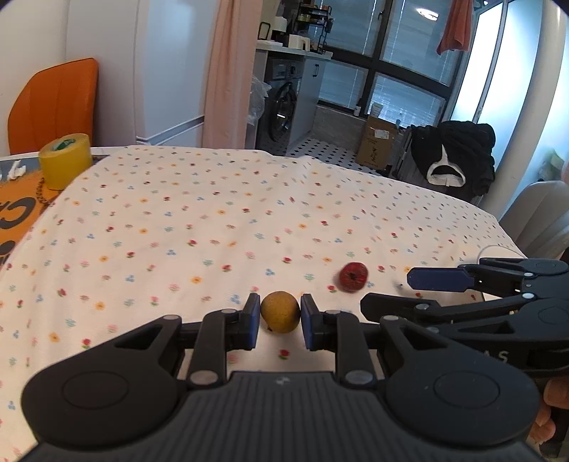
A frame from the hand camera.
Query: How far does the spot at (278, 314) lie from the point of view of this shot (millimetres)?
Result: 146 mm
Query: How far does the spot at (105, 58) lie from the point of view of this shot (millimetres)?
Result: 562 mm
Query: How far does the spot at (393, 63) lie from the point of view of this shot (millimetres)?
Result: 1956 mm
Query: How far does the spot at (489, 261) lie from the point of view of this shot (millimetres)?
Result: 158 mm
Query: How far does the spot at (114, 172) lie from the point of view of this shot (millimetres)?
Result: 280 mm
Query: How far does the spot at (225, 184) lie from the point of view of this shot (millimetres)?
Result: 307 mm
